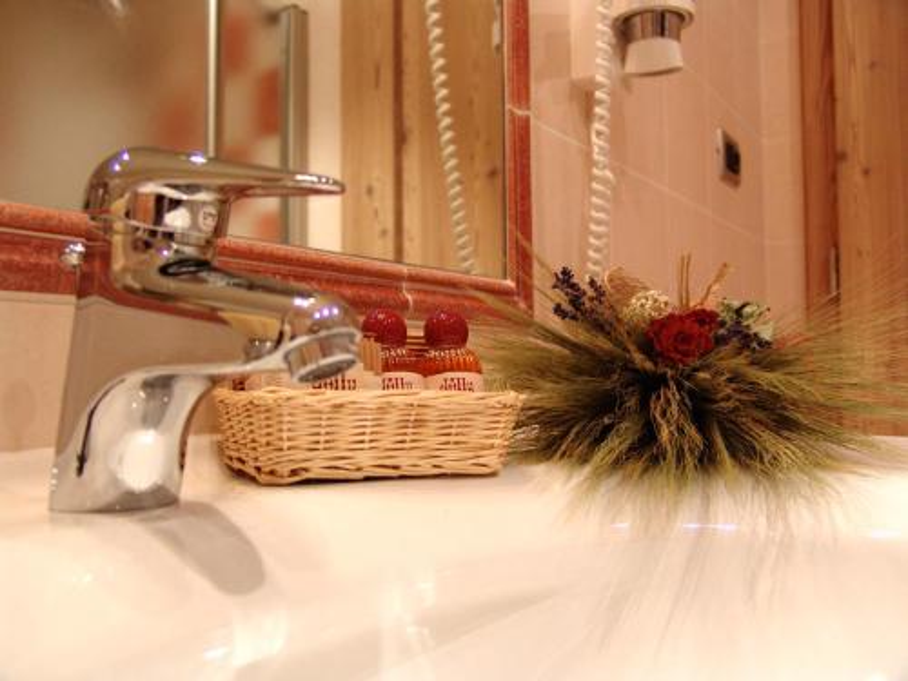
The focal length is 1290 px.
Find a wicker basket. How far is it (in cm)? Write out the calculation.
Location: (364, 434)
Edge pixels: (222, 434), (513, 427)
Size in the image = √((513 - 222)² + (434 - 427)²) = 291 px
Physical size ≈ 15.7 cm
Distance = focal length × physical size / size in the image = 1290 × 15.7 / 291 = 69.6 cm
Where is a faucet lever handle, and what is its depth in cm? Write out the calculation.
Location: (187, 191)
Edge pixels: (86, 193), (342, 187)
Size in the image = √((342 - 86)² + (193 - 187)²) = 256 px
Physical size ≈ 11.5 cm
Distance = focal length × physical size / size in the image = 1290 × 11.5 / 256 = 57.9 cm
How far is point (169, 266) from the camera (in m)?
0.576
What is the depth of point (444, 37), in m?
1.018
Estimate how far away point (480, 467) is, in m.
0.737
